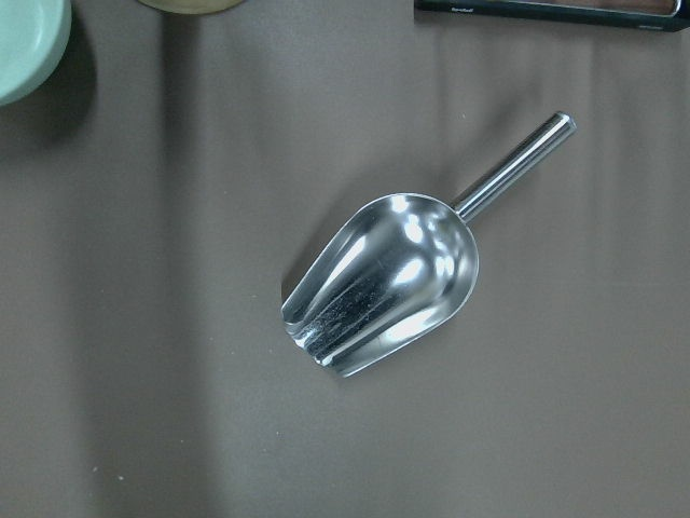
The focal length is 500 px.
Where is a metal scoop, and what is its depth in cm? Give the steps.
Position in the image: (396, 272)
Endpoints: (311, 356), (548, 120)
Apparent size = sqrt((548 - 311)^2 + (356 - 120)^2) = 334 px
True size: about 22.9 cm
Depth = focal length * true size / apparent size = 500 * 22.9 / 334 = 34.3 cm
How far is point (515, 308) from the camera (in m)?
0.381
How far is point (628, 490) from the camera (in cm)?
40.8
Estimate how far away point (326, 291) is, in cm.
35.5
